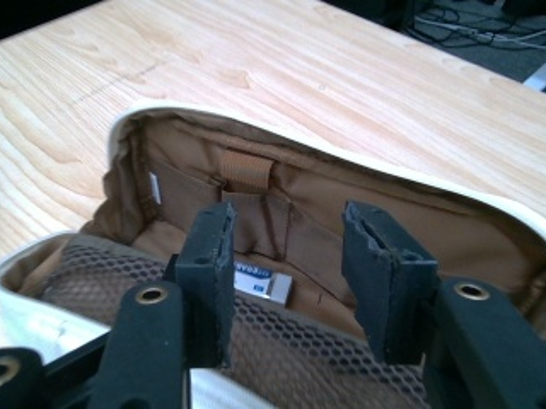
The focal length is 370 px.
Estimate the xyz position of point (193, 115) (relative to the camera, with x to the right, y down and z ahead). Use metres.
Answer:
(-0.035, -0.039, 0.162)

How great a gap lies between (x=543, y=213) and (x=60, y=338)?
0.303m

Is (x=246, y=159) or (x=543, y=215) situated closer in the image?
(x=246, y=159)

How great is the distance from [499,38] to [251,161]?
7.071 feet

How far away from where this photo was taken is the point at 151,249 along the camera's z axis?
229 mm

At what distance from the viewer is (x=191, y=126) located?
0.171 meters

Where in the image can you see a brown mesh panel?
[299, 358]

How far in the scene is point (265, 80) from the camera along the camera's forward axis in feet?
1.156

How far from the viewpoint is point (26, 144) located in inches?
11.52

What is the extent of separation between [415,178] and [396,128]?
194mm

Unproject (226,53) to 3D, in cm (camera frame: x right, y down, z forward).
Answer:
(-4.8, -15.5, 37.8)

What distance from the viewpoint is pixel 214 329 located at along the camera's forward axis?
2.84 inches

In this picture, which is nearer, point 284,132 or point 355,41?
point 284,132

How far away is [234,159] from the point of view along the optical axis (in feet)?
0.556

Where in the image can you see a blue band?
(265, 283)

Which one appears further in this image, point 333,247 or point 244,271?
point 244,271

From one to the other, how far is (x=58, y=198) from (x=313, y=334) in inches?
8.30

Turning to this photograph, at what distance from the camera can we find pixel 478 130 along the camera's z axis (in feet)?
1.050

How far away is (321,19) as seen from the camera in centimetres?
42.7
